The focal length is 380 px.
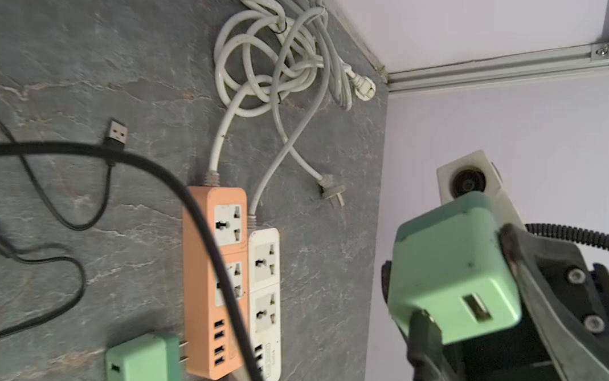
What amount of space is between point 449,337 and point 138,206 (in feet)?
0.856

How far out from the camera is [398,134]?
2.555ft

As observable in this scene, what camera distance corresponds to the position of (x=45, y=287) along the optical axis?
256mm

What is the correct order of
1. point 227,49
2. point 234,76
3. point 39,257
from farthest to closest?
point 234,76 → point 227,49 → point 39,257

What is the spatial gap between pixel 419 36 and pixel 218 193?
50.2cm

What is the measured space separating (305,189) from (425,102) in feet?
1.278

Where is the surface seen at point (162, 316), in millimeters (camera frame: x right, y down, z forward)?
(-117, 100, 326)

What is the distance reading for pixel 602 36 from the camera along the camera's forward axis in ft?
2.007

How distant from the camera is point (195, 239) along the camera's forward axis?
0.337 meters

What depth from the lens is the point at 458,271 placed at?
11.1 centimetres

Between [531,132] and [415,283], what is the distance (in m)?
0.679

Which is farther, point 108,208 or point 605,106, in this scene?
point 605,106

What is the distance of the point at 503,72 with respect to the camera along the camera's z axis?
0.695 metres

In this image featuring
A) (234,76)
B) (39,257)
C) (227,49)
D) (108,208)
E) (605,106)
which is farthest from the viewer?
(605,106)

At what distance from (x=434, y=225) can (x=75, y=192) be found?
0.805 feet

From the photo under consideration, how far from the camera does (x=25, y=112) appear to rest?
9.91 inches

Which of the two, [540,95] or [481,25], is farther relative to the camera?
[540,95]

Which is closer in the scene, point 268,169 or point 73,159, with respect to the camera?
point 73,159

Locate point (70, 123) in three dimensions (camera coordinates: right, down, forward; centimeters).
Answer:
(-15.3, -4.0, 27.3)

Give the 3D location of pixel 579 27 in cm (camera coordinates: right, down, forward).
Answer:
(44.2, -24.1, 60.1)

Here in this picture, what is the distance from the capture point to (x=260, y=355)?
0.384 m

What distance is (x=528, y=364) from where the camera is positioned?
14.2 cm

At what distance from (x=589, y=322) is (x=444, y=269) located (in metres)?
0.066
